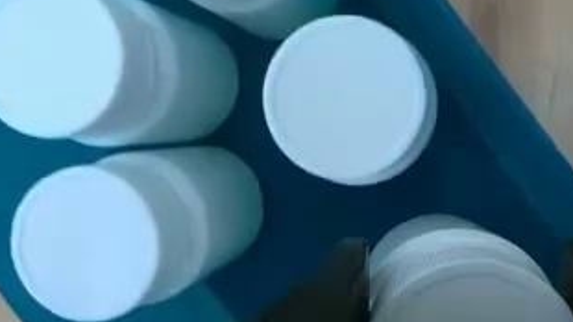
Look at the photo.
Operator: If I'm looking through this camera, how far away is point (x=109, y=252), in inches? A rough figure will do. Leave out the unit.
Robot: 6
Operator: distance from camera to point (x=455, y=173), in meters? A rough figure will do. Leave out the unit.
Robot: 0.19
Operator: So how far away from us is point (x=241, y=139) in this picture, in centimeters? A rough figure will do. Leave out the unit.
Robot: 21
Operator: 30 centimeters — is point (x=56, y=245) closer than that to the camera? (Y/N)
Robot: Y
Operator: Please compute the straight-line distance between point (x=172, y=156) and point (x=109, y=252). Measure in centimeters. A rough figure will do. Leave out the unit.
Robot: 3
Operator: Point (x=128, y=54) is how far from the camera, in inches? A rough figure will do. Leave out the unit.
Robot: 6
